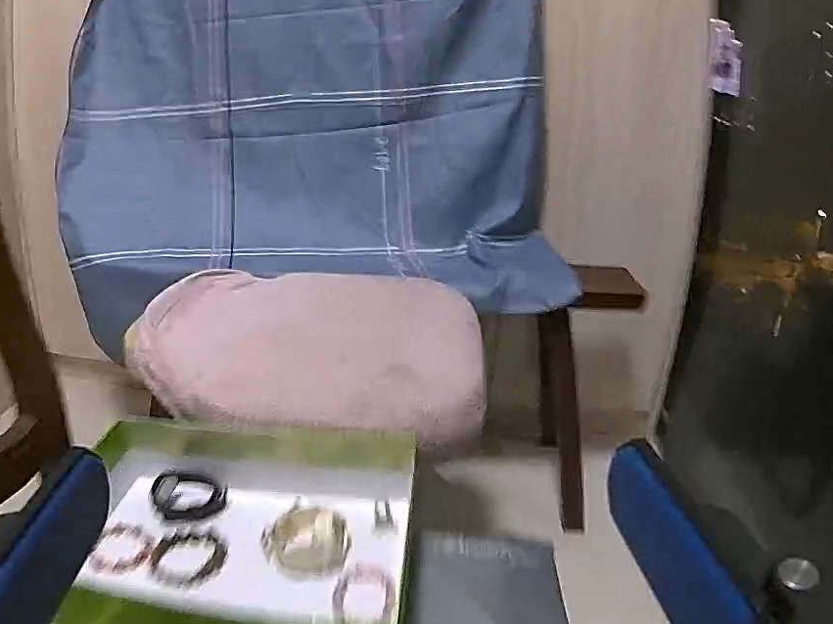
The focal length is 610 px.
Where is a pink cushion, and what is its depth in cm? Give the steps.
Position in the image: (335, 351)
Opposite edges: (133, 326), (484, 371)
Apparent size = √((484 − 133)² + (371 − 326)²) = 354 px
Physical size ≈ 39.3 cm
Depth = focal length × physical size / apparent size = 610 × 39.3 / 354 = 67.7 cm
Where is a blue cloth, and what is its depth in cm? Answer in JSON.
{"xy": [308, 77], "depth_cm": 109.5}
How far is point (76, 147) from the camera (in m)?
1.093
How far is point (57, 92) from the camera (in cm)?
123.9
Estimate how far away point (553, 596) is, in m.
0.415
